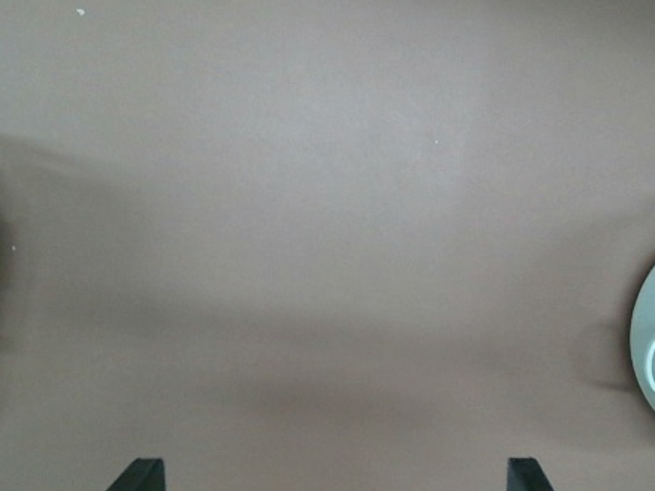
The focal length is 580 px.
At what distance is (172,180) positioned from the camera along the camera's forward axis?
0.599 metres

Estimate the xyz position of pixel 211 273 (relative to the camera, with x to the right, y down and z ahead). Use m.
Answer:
(-0.117, 0.028, 0.603)

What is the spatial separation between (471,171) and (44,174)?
432mm

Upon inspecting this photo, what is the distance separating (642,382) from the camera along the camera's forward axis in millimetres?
545

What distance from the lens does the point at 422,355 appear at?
0.601 meters

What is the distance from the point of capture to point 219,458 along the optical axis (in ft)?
2.022

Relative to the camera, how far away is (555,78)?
0.578m

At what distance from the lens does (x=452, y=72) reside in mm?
581

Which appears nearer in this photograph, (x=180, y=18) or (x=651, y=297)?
(x=651, y=297)

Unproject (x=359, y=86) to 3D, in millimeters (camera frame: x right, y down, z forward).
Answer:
(33, -161, 586)

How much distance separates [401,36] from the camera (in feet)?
1.905

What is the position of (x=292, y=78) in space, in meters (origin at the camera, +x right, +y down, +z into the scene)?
(-0.034, -0.167, 0.588)

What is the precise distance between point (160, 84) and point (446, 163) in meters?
0.297

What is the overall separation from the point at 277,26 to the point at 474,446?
48.1 centimetres

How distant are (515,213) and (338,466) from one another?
0.325 m

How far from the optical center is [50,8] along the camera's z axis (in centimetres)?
59.1

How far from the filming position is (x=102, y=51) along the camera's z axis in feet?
1.943

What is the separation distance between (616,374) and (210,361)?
432 mm

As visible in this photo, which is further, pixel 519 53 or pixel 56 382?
pixel 56 382

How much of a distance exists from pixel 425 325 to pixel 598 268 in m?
0.193
